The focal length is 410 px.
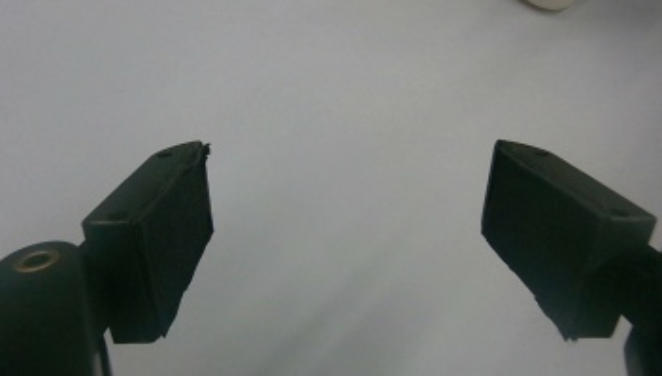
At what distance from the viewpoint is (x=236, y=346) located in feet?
0.532

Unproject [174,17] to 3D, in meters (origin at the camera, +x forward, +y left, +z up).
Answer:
(0.270, 0.105, 0.113)

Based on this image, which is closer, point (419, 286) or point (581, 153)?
point (419, 286)

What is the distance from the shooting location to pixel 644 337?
2.71 inches

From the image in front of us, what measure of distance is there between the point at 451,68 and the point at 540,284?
21.7 centimetres

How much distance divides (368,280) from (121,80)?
0.179 meters

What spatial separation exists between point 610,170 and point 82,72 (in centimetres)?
31.5

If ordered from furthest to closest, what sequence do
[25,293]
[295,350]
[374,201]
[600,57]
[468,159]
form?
[600,57] → [468,159] → [374,201] → [295,350] → [25,293]

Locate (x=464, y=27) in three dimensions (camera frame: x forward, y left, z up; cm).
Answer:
(30.7, -10.0, 12.0)

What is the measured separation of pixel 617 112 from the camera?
0.275m

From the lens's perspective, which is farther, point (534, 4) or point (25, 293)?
point (534, 4)

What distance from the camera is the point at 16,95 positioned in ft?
0.710

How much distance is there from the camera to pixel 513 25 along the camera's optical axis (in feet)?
1.041

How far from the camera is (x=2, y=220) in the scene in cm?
17.7

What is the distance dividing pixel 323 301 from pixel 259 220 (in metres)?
0.049

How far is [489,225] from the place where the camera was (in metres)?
0.105

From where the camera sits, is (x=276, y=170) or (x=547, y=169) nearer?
(x=547, y=169)

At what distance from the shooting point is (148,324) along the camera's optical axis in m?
0.077

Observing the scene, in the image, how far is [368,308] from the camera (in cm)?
17.8

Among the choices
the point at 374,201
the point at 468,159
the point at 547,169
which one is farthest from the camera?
the point at 468,159

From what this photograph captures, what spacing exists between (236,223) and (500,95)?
0.190 m

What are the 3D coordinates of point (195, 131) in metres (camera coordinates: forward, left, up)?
(0.219, 0.073, 0.030)

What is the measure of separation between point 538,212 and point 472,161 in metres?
0.151
